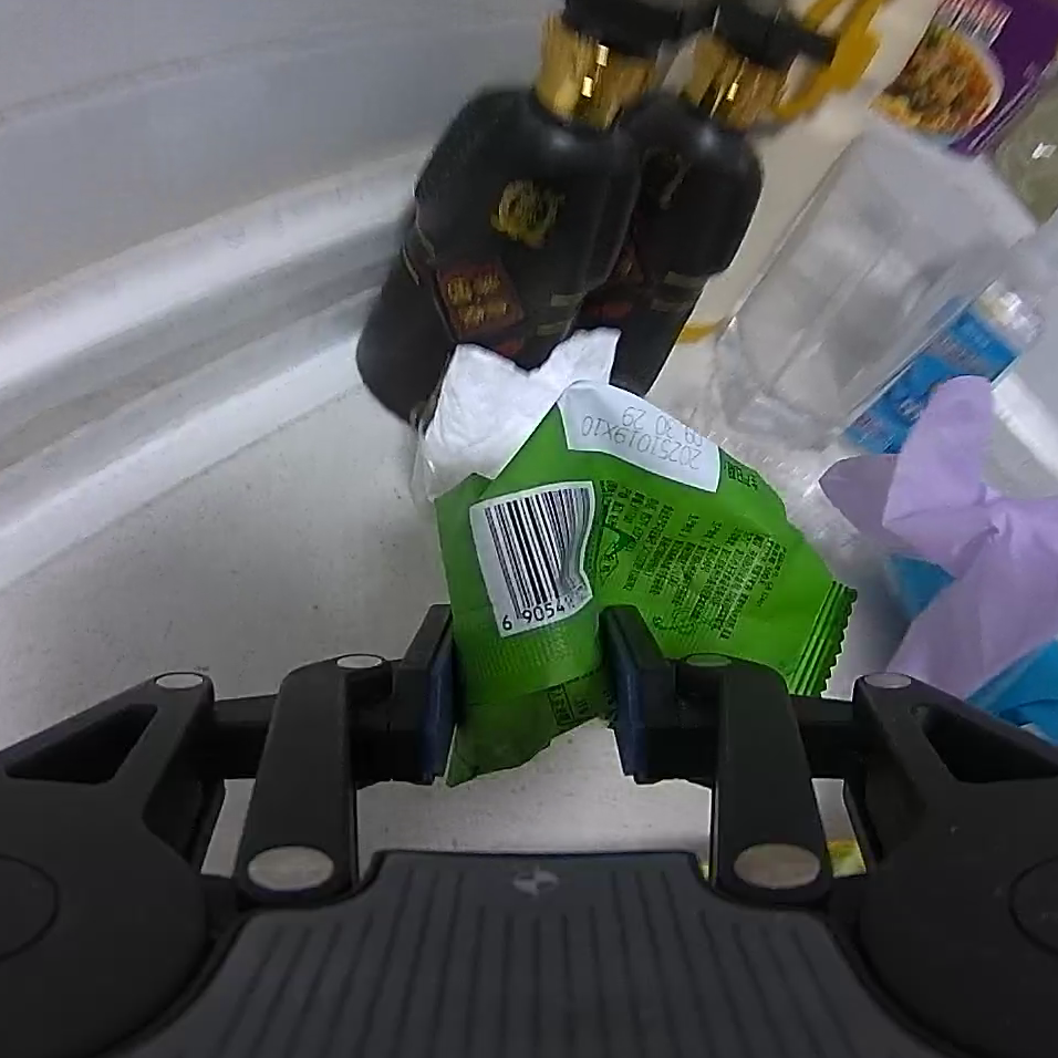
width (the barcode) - 0.017 m
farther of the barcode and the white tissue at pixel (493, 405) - the white tissue
